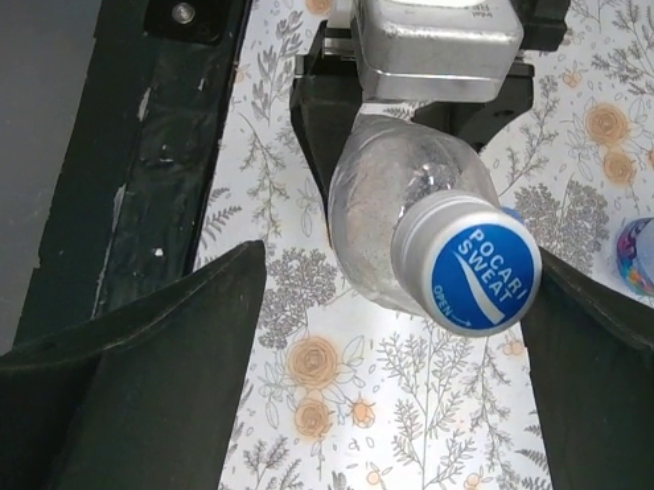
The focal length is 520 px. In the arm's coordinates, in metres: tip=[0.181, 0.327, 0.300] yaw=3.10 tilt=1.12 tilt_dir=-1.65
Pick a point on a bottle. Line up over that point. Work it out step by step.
Bottle: pixel (426, 243)
Spot straight below the gripper: (388, 253)
Gap right in the image ≈ 0.007 m
Gap up in the image ≈ -0.002 m
Image right, in the arm's axes = (cos(yaw), sin(yaw)) = (cos(3.10), sin(3.10)) = (-0.999, 0.042)
Image up, in the arm's axes = (-sin(yaw), cos(yaw)) = (-0.042, -0.999)
Move = gap right × image right + gap up × image up = 0.007 × (-0.999, 0.042) + (-0.002) × (-0.042, -0.999) = (-0.007, 0.002) m
New position = tip + move = (0.181, 0.327) + (-0.007, 0.002) = (0.174, 0.329) m
Length of the move = √((-0.007)² + 0.002²) = 0.007 m
Already lined up (within 0.02 m)? 0.007 < 0.02, so yes
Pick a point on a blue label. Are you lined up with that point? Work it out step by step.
Blue label: pixel (485, 267)
Spot straight below the gripper: (388, 253)
Gap right in the image ≈ 0.019 m
Gap up in the image ≈ -0.007 m
Image right, in the arm's axes = (cos(yaw), sin(yaw)) = (cos(3.10), sin(3.10)) = (-0.999, 0.042)
Image up, in the arm's axes = (-sin(yaw), cos(yaw)) = (-0.042, -0.999)
Move = gap right × image right + gap up × image up = 0.019 × (-0.999, 0.042) + (-0.007) × (-0.042, -0.999) = (-0.019, 0.008) m
New position = tip + move = (0.181, 0.327) + (-0.019, 0.008) = (0.162, 0.335) m
Length of the move = √((-0.019)² + 0.008²) = 0.021 m
Lined up (within 0.02 m)? 0.021 ≥ 0.02, so no
